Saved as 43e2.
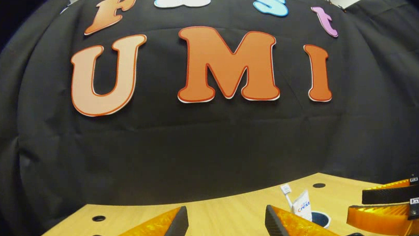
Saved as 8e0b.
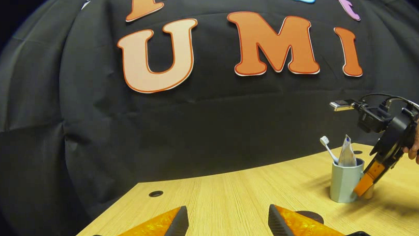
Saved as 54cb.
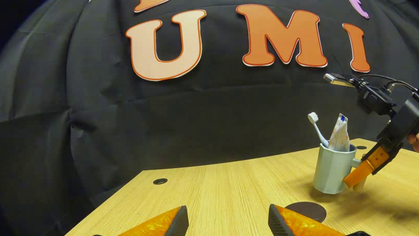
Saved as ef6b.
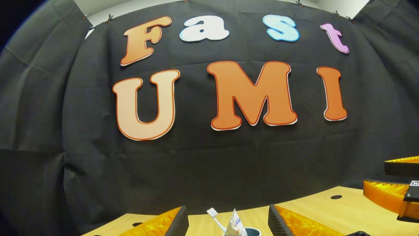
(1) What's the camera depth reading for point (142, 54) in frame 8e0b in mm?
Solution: The distance from the camera to point (142, 54) in frame 8e0b is 523 mm.
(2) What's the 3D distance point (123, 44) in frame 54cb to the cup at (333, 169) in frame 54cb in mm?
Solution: The 3D distance between point (123, 44) in frame 54cb and the cup at (333, 169) in frame 54cb comes to 791 mm.
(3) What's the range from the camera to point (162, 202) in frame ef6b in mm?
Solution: Looking through the camera, point (162, 202) in frame ef6b is about 605 mm away.
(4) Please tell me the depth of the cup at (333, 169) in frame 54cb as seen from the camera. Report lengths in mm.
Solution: The camera sees the cup at (333, 169) in frame 54cb at a depth of 245 mm.
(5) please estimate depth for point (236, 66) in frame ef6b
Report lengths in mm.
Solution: The range from the camera to point (236, 66) in frame ef6b is 672 mm.
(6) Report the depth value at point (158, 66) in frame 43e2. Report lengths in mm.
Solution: Point (158, 66) in frame 43e2 lies at roughly 488 mm from the camera.
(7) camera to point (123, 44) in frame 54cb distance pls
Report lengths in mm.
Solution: Judging by eye, point (123, 44) in frame 54cb is 533 mm from the camera.
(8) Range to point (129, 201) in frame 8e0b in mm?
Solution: Along the camera's viewing axis, point (129, 201) in frame 8e0b is 452 mm out.
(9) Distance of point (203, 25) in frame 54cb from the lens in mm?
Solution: Point (203, 25) in frame 54cb appears at a camera distance of 503 mm.
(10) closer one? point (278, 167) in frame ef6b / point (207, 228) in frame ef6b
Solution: Of point (207, 228) in frame ef6b and point (278, 167) in frame ef6b, the one nearer the lens is point (207, 228) in frame ef6b.
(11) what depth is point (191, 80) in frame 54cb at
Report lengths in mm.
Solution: Looking through the camera, point (191, 80) in frame 54cb is about 551 mm away.
